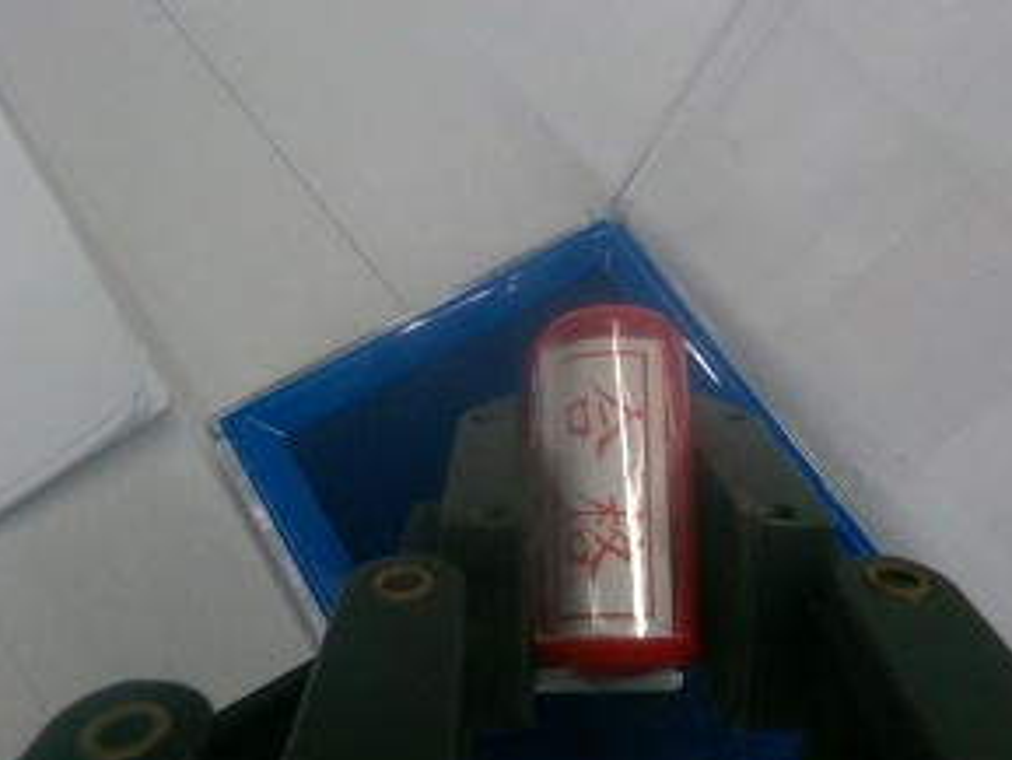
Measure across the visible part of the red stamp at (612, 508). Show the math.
Real span ~ 4.4 cm
Opposite edges: (608, 306), (617, 677)
Span in pixels = sqrt((617 - 608)**2 + (677 - 306)**2) = 371 px
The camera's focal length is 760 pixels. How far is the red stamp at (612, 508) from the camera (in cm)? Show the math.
Depth = focal length * real span / span in pixels = 760 * 4.4 / 371 = 9.0 cm
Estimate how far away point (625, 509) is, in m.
0.09
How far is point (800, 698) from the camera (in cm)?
7.7
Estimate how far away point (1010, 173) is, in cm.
18.1
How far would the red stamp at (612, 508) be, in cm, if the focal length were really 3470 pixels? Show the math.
Depth = focal length * real span / span in pixels = 3470 * 4.4 / 371 = 41.2 cm
